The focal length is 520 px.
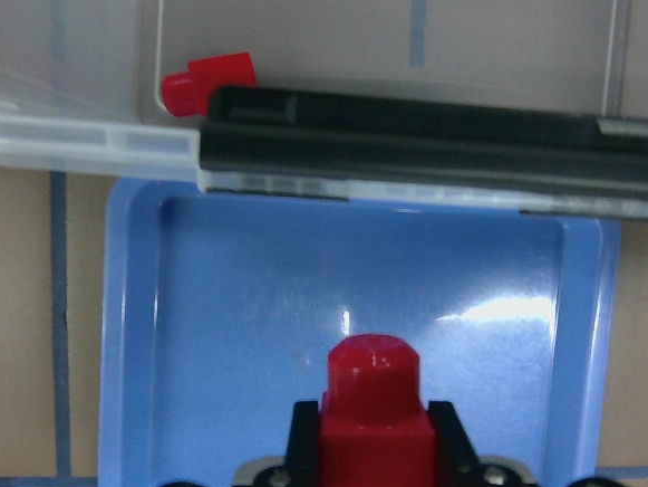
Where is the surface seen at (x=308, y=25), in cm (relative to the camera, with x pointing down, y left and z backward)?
(-14.6, 1.0, -34.5)

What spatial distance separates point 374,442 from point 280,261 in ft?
0.75

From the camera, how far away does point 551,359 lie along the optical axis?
376mm

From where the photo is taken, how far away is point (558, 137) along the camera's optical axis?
191 mm

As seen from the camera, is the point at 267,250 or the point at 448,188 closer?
the point at 448,188

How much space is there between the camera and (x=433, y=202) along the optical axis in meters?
0.20

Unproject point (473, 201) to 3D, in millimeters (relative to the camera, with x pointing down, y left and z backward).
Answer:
(-16, -57, -196)

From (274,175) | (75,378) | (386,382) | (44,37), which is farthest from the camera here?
(75,378)

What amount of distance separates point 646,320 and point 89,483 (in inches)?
16.62

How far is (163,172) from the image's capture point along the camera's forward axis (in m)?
0.19

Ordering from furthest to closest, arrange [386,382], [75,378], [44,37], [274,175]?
[75,378] > [44,37] > [274,175] > [386,382]

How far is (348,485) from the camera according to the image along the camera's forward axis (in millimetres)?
137

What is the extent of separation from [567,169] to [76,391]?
1.121ft

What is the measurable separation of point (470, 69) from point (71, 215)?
28.9cm

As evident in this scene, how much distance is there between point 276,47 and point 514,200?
216 mm

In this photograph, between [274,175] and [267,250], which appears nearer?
[274,175]

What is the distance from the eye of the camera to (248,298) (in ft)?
1.18

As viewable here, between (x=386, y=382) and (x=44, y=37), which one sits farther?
(x=44, y=37)

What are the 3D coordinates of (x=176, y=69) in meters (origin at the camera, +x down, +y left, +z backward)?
(-0.115, 0.097, -0.343)

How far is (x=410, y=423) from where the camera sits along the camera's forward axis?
0.14 m

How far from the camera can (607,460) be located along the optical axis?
385 mm

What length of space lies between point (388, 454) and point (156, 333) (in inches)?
10.13

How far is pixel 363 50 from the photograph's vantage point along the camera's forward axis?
0.35m
